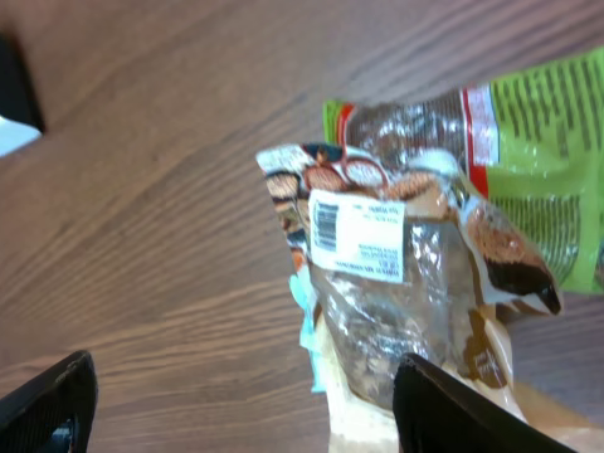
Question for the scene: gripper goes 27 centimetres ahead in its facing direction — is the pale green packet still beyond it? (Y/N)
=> N.
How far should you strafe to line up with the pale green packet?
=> Right 15.2 centimetres.
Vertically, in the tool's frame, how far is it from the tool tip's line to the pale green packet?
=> Up 3.0 centimetres.
